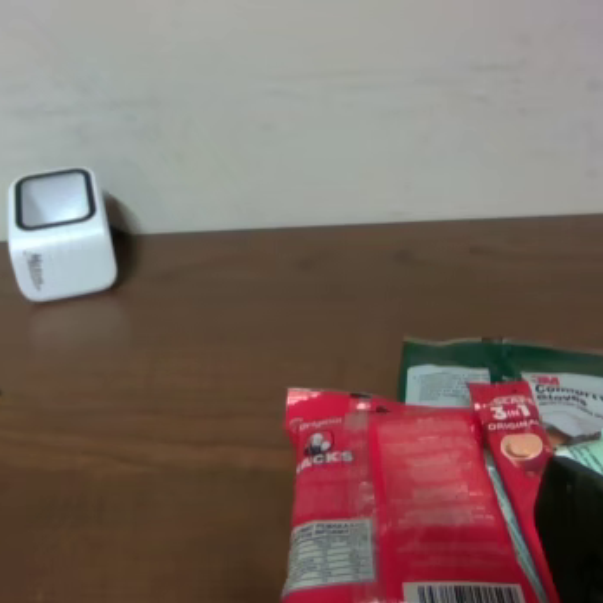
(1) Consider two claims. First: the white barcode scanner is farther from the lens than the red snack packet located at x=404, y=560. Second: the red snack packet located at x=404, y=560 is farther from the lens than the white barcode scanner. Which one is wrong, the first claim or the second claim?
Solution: the second claim
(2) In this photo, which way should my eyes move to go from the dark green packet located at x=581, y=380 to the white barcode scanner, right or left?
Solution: left
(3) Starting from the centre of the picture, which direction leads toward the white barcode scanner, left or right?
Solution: left
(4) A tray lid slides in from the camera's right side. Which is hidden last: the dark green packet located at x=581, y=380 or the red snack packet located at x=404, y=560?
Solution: the red snack packet
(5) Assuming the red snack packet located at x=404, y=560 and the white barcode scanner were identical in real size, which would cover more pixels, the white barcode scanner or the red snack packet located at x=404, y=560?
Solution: the red snack packet
